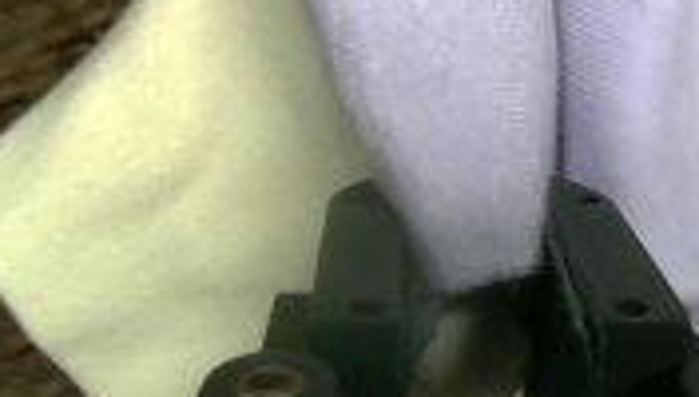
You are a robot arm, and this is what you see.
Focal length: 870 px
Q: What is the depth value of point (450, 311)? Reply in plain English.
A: Point (450, 311) appears at a camera distance of 97 millimeters.
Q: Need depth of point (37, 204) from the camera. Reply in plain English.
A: From the viewpoint of this photo, point (37, 204) is 111 millimeters away.
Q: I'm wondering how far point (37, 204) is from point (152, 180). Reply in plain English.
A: Point (152, 180) and point (37, 204) sit about 15 millimeters from each other.
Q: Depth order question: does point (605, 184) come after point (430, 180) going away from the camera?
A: Yes.
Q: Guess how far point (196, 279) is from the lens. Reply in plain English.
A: The range from the camera to point (196, 279) is 117 millimeters.
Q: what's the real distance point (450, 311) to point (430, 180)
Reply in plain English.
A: The real-world distance between point (450, 311) and point (430, 180) is approximately 16 millimeters.
